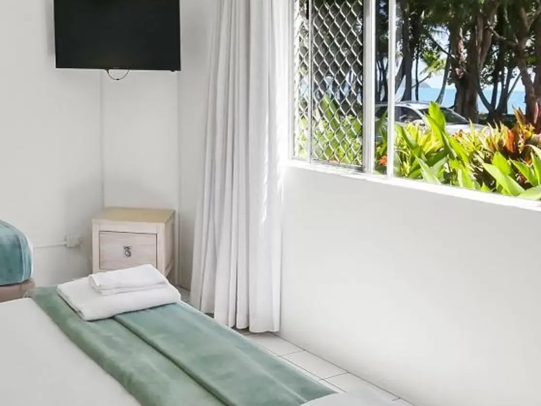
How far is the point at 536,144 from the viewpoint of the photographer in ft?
11.5

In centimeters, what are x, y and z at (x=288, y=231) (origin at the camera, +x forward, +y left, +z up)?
(460, -9, -17)

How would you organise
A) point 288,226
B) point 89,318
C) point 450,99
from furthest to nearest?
point 288,226 → point 450,99 → point 89,318

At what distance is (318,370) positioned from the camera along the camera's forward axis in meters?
4.20

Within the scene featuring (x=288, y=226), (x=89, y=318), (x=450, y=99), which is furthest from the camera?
(x=288, y=226)

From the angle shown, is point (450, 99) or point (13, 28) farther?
point (13, 28)

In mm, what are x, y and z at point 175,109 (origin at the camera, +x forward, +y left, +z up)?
(5433, 681, 655)

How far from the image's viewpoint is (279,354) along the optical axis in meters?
4.50

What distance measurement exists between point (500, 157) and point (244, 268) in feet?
5.48

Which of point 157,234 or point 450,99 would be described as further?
point 157,234

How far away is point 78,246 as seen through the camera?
538 cm

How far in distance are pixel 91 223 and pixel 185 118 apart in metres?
0.98

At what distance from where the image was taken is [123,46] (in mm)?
4993

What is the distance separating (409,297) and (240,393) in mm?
1860

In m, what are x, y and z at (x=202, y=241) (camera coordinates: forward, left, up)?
(4.98, 0.45, -0.25)

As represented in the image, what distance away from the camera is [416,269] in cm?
384

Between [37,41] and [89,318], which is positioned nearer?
[89,318]

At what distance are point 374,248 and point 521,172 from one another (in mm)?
819

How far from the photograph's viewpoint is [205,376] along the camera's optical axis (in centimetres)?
227

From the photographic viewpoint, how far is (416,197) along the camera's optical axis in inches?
151

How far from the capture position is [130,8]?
16.3ft

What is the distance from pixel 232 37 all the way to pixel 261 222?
1.12 metres

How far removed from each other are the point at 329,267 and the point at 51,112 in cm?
222
